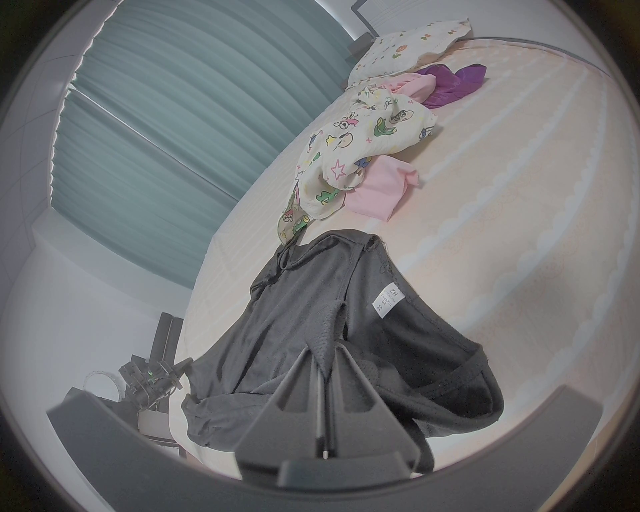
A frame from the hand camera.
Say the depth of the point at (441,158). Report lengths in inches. Approximately 7in.
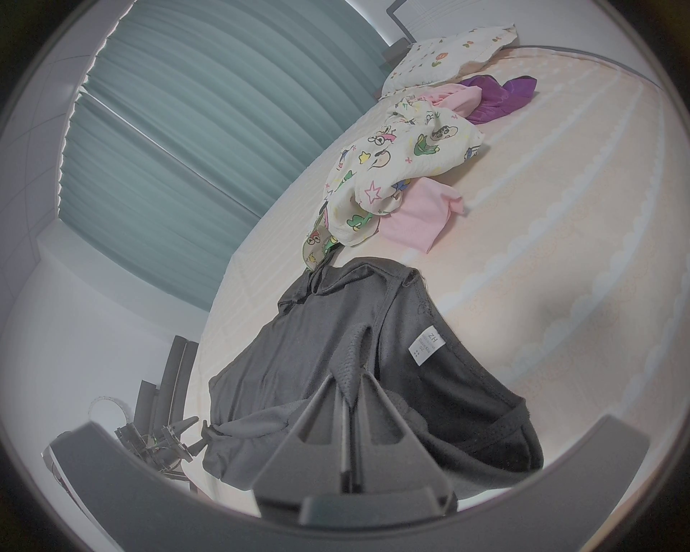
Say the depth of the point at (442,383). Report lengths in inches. Approximately 5in.
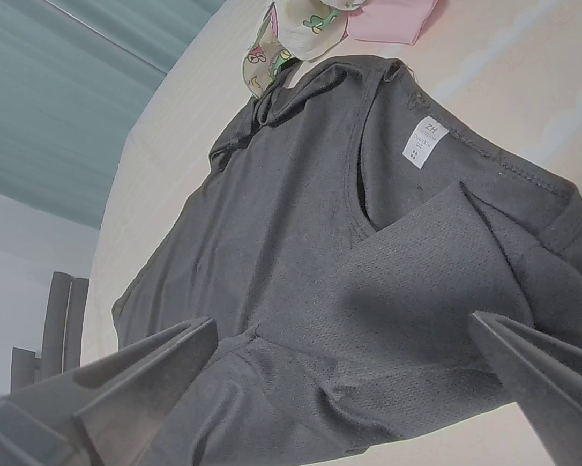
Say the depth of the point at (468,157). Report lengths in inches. Approximately 5in.
